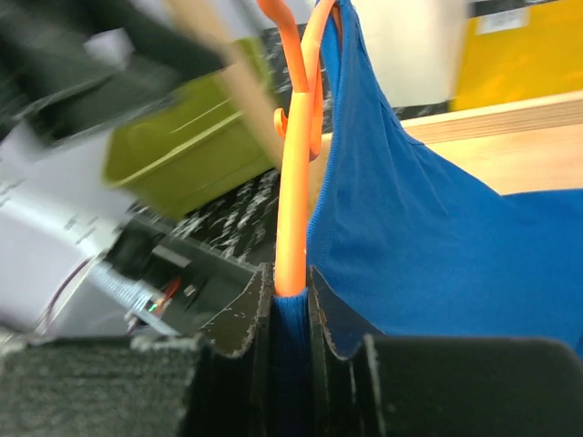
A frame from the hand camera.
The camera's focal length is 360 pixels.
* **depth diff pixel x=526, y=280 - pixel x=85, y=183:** -45.2 centimeters
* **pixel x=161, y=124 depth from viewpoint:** 86.2 centimeters
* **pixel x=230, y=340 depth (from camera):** 7.1 centimeters
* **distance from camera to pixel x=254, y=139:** 64.3 centimeters
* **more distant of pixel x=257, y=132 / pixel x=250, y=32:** Pixel x=250, y=32
